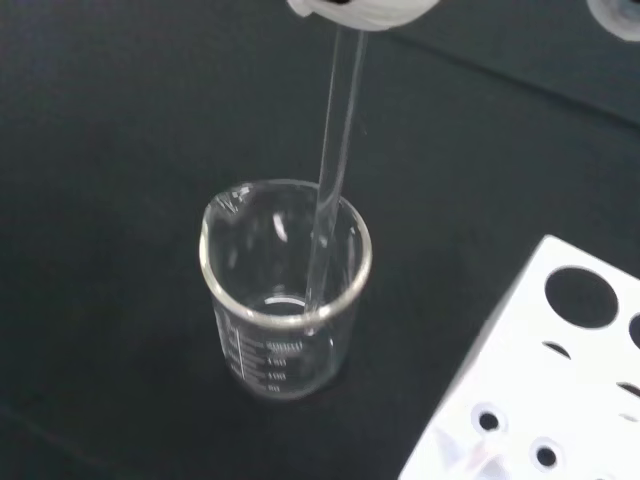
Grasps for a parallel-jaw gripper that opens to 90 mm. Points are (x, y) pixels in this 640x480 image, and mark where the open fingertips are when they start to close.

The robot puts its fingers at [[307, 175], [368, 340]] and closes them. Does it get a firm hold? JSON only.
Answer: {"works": true}

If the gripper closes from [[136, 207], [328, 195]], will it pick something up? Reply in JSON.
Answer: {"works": false, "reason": "finger_hits_object"}

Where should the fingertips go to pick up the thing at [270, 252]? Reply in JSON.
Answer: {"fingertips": [[179, 273], [379, 250]]}

